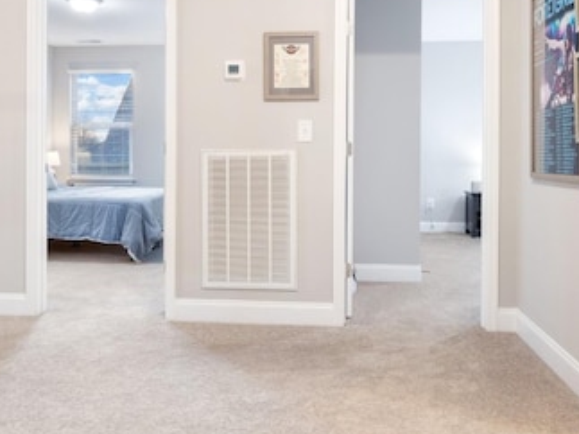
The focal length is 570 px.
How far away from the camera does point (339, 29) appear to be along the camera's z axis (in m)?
3.07

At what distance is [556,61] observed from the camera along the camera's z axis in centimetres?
243

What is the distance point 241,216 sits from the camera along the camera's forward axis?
3.24 meters

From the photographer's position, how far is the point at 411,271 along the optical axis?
440 cm

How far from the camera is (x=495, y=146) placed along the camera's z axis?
3088 millimetres

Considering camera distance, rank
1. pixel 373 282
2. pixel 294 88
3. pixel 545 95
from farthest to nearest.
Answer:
pixel 373 282 → pixel 294 88 → pixel 545 95

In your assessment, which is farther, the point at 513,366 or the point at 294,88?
the point at 294,88

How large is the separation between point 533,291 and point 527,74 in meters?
1.09

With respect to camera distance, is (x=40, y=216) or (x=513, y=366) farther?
(x=40, y=216)

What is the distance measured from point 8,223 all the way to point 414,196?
2795 mm

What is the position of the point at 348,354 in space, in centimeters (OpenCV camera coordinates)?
(28, 64, 280)

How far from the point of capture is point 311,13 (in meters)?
3.09

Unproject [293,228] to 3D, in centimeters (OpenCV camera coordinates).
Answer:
(2, 6, 323)

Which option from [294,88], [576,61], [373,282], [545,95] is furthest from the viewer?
[373,282]

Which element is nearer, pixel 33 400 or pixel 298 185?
pixel 33 400

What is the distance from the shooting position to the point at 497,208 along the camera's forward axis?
10.3ft

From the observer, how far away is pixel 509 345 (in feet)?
9.66

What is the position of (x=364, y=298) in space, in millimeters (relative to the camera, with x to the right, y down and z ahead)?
(497, 525, 3865)

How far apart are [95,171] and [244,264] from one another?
207 inches

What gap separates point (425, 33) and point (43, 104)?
16.0 ft

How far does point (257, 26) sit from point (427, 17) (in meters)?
3.49

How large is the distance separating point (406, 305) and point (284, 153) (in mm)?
1293

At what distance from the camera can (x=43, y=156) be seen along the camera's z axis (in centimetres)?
336
